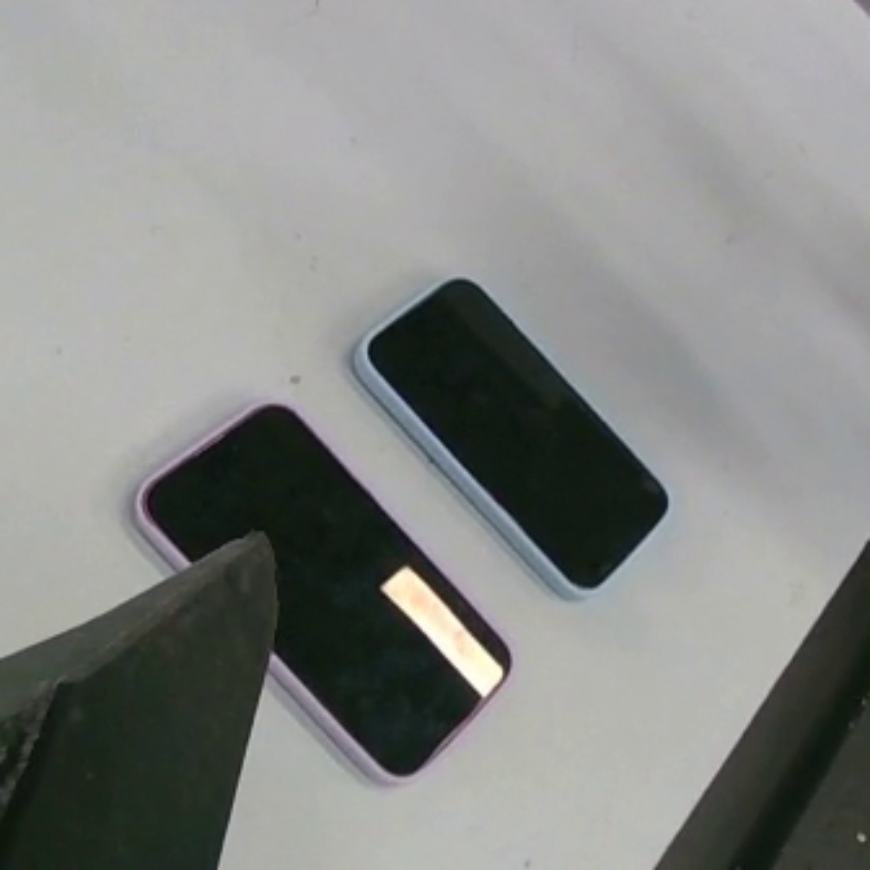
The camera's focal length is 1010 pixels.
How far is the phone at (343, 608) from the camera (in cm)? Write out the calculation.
Physical span ≈ 15.0 cm
Endpoints: (195, 447), (458, 733)
Span in the image = √((458 − 195)² + (733 − 447)²) = 389 px
Distance = focal length × physical span ÷ span in the image = 1010 × 15.0 ÷ 389 = 38.9 cm
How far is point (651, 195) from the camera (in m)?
0.558
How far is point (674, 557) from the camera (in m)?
0.471
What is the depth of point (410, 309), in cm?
45.3
